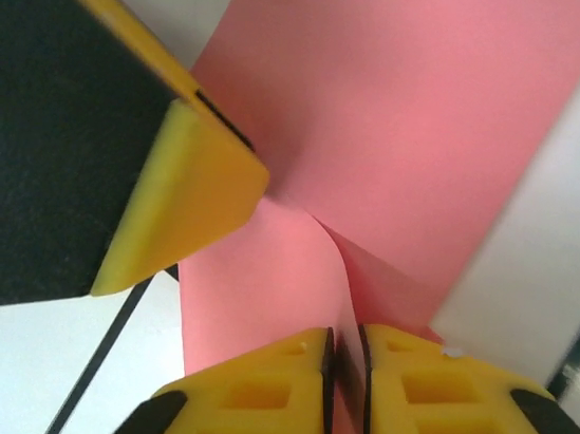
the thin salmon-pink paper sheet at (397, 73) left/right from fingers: 0.013 meters to the right.
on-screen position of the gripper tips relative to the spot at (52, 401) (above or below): Above.
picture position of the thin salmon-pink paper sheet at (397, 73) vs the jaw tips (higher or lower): Higher.
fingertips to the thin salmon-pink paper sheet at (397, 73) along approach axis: 0.042 meters.
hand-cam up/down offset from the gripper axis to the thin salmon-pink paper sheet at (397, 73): 0.052 meters up.
